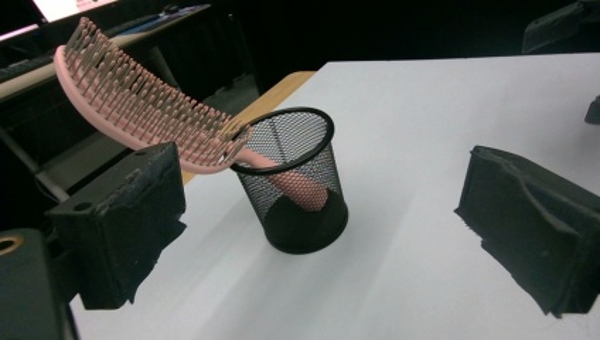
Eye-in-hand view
(1) Could you estimate how far pixel column 483, row 305 is from the camera in centimeters? Reply in plain English.
Solution: The camera is 20.2 centimetres from pixel column 483, row 305.
(2) Locate the cup and estimate the distance from the camera (centimeters).
Solution: column 296, row 184, 22.5 centimetres
(3) hairbrush visible? (Y/N)
Solution: Y.
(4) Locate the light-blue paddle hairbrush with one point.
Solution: I can't spot any light-blue paddle hairbrush.
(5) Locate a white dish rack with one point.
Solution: The camera can't see the white dish rack from here.
